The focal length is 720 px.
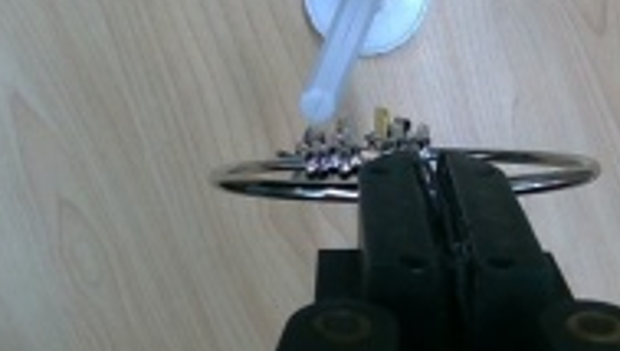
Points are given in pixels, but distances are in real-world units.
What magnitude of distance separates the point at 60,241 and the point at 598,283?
270 mm

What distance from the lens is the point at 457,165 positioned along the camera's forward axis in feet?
0.395

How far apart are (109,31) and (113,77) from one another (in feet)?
0.071

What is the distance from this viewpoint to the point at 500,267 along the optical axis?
81mm

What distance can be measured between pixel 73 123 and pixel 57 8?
0.055m

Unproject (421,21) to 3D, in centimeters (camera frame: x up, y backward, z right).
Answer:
(7.5, -34.1, 5.4)

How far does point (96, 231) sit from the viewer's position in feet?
1.174

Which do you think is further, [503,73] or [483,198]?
[503,73]

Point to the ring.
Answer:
(519, 162)

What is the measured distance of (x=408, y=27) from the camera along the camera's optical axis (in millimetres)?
331

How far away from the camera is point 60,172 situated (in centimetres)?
35.5

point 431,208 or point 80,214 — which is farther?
point 80,214

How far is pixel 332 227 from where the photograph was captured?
35.5 cm

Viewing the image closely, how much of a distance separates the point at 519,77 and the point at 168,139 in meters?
0.174

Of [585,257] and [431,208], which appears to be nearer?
[431,208]

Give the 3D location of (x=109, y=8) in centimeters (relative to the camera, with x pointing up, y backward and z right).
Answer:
(8.0, -34.5, -9.4)

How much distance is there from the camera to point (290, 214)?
1.161ft

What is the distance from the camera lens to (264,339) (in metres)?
0.363
